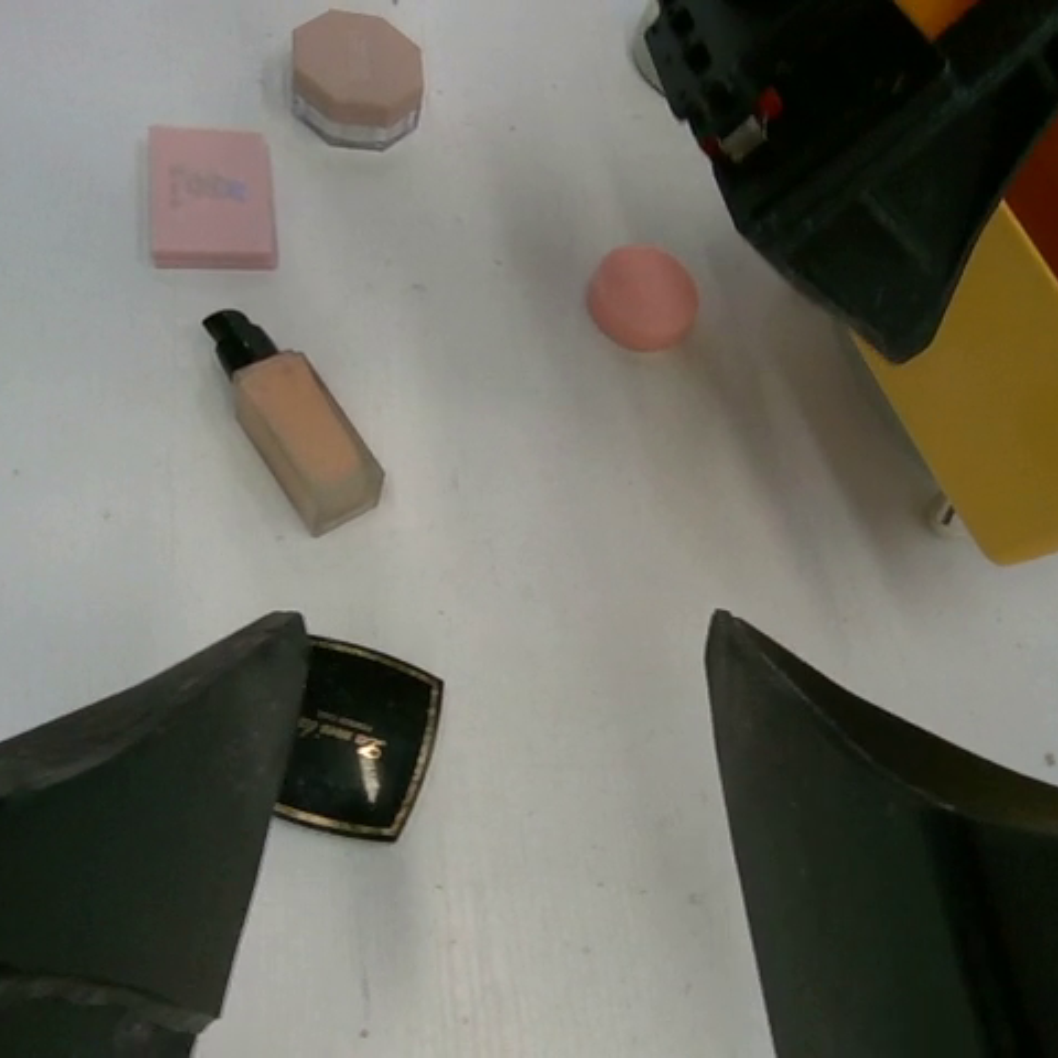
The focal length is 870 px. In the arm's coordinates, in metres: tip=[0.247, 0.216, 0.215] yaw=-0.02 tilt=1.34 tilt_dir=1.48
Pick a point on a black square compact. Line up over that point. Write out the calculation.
Black square compact: at (362, 737)
Spot straight below the gripper: (378, 797)
Offset right in the picture ≈ -0.007 m
Offset up in the picture ≈ 0.021 m
Picture right, in the arm's axes = (cos(yaw), sin(yaw)) = (cos(-0.02), sin(-0.02)) = (1.000, -0.020)
Picture up, in the arm's axes = (-sin(yaw), cos(yaw)) = (0.020, 1.000)
Move = offset right × picture right + offset up × picture up = -0.007 × (1.000, -0.020) + 0.021 × (0.020, 1.000) = (-0.007, 0.021) m
New position = tip + move = (0.247, 0.216) + (-0.007, 0.021) = (0.240, 0.237) m
Length of the move = √((-0.007)² + 0.021²) = 0.022 m
Lined up to begin with (within 0.02 m)? 0.022 ≥ 0.02, so no
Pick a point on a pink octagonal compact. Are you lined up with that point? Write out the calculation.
Pink octagonal compact: at (358, 73)
Spot straight below the gripper: (378, 797)
Offset right in the picture ≈ -0.043 m
Offset up in the picture ≈ 0.338 m
Picture right, in the arm's axes = (cos(yaw), sin(yaw)) = (cos(-0.02), sin(-0.02)) = (1.000, -0.020)
Picture up, in the arm's axes = (-sin(yaw), cos(yaw)) = (0.020, 1.000)
Move = offset right × picture right + offset up × picture up = -0.043 × (1.000, -0.020) + 0.338 × (0.020, 1.000) = (-0.036, 0.339) m
New position = tip + move = (0.247, 0.216) + (-0.036, 0.339) = (0.211, 0.555) m
Length of the move = √((-0.036)² + 0.339²) = 0.341 m
Lined up (within 0.02 m)? 0.341 ≥ 0.02, so no
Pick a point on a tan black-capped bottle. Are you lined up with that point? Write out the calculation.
Tan black-capped bottle: at (294, 428)
Spot straight below the gripper: (378, 797)
Offset right in the picture ≈ -0.046 m
Offset up in the picture ≈ 0.135 m
Picture right, in the arm's axes = (cos(yaw), sin(yaw)) = (cos(-0.02), sin(-0.02)) = (1.000, -0.020)
Picture up, in the arm's axes = (-sin(yaw), cos(yaw)) = (0.020, 1.000)
Move = offset right × picture right + offset up × picture up = -0.046 × (1.000, -0.020) + 0.135 × (0.020, 1.000) = (-0.043, 0.136) m
New position = tip + move = (0.247, 0.216) + (-0.043, 0.136) = (0.204, 0.352) m
Length of the move = √((-0.043)² + 0.136²) = 0.143 m
Lined up (within 0.02 m)? 0.143 ≥ 0.02, so no
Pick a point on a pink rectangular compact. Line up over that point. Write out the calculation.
Pink rectangular compact: at (212, 197)
Spot straight below the gripper: (378, 797)
Offset right in the picture ≈ -0.098 m
Offset up in the picture ≈ 0.262 m
Picture right, in the arm's axes = (cos(yaw), sin(yaw)) = (cos(-0.02), sin(-0.02)) = (1.000, -0.020)
Picture up, in the arm's axes = (-sin(yaw), cos(yaw)) = (0.020, 1.000)
Move = offset right × picture right + offset up × picture up = -0.098 × (1.000, -0.020) + 0.262 × (0.020, 1.000) = (-0.093, 0.264) m
New position = tip + move = (0.247, 0.216) + (-0.093, 0.264) = (0.154, 0.480) m
Length of the move = √((-0.093)² + 0.264²) = 0.280 m
Lined up to begin with (within 0.02 m)? 0.280 ≥ 0.02, so no
